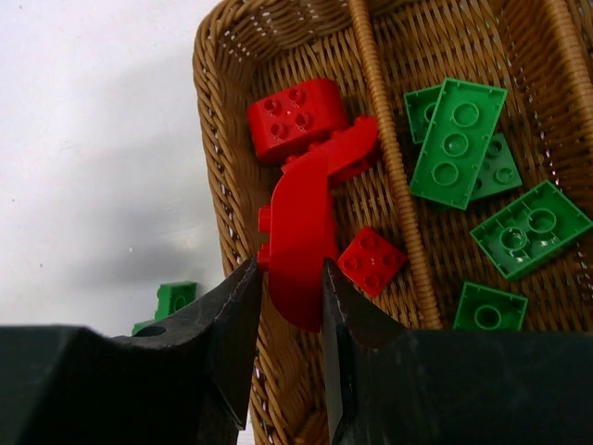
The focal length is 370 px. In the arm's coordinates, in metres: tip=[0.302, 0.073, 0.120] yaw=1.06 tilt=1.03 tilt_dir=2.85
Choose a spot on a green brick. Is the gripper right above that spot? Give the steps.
Green brick: at (530, 232)
Spot straight below the gripper: (290, 265)
Error right in the picture ≈ 0.103 m
Error up in the picture ≈ 0.018 m
Picture right, in the arm's axes = (cos(yaw), sin(yaw)) = (cos(1.06), sin(1.06)) = (0.489, 0.872)
Picture up, in the arm's axes = (-sin(yaw), cos(yaw)) = (-0.872, 0.489)
Move = error right · picture right + error up · picture up = 0.103 · (0.489, 0.872) + 0.018 · (-0.872, 0.489) = (0.035, 0.099) m
Target = tip + move = (0.302, 0.073) + (0.035, 0.099) = (0.337, 0.172) m
Length of the move = √(0.035² + 0.099²) = 0.105 m
Lined up (within 0.02 m)? 0.105 ≥ 0.02, so no
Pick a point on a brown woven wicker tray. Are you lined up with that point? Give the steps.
Brown woven wicker tray: at (260, 46)
Spot straight below the gripper: (290, 265)
Error right in the picture ≈ -0.052 m
Error up in the picture ≈ 0.148 m
Picture right, in the arm's axes = (cos(yaw), sin(yaw)) = (cos(1.06), sin(1.06)) = (0.489, 0.872)
Picture up, in the arm's axes = (-sin(yaw), cos(yaw)) = (-0.872, 0.489)
Move = error right · picture right + error up · picture up = -0.052 · (0.489, 0.872) + 0.148 · (-0.872, 0.489) = (-0.154, 0.027) m
Target = tip + move = (0.302, 0.073) + (-0.154, 0.027) = (0.148, 0.100) m
Length of the move = √((-0.154)² + 0.027²) = 0.156 m
Lined up (within 0.02 m)? 0.156 ≥ 0.02, so no
